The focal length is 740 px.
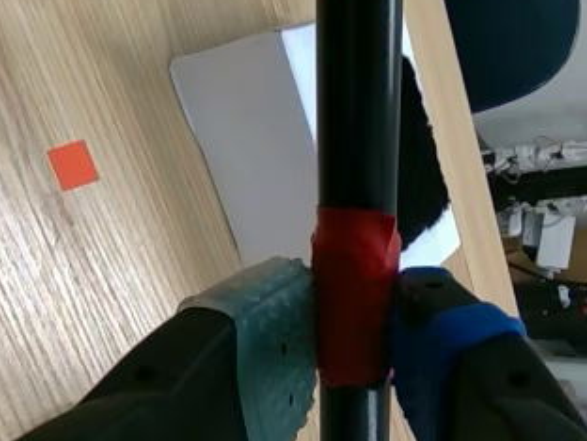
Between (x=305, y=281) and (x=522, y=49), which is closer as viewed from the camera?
(x=305, y=281)

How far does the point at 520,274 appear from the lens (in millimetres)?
2309

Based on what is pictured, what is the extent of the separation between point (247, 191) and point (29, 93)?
0.115 meters

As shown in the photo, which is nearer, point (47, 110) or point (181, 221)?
point (47, 110)

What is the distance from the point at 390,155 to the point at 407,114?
29.8cm

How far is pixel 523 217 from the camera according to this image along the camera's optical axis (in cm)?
221.5

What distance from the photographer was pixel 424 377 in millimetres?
101

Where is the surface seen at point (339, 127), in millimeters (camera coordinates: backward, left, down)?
(-114, -7, -14)

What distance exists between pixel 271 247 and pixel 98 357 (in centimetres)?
10.6

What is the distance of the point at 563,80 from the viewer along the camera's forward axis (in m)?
1.863

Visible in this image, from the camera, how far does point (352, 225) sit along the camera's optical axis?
11.7 cm

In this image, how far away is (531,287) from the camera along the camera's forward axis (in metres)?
2.213

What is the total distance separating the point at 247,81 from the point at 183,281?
0.354 feet

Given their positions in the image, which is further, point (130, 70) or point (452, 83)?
point (452, 83)

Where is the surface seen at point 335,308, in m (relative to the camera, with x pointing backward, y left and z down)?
(-0.120, -0.007, 0.014)

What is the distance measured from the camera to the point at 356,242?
0.382 feet

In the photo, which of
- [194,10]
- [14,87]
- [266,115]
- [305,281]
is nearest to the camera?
[305,281]

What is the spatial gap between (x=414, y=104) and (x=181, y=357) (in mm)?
343

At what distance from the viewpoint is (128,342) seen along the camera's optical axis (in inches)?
14.51

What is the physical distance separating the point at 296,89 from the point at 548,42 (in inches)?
16.57

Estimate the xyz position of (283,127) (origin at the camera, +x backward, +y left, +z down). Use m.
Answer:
(-0.372, 0.004, -0.045)

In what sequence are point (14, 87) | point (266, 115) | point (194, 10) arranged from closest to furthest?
point (14, 87)
point (266, 115)
point (194, 10)

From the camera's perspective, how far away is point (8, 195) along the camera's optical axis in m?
0.331
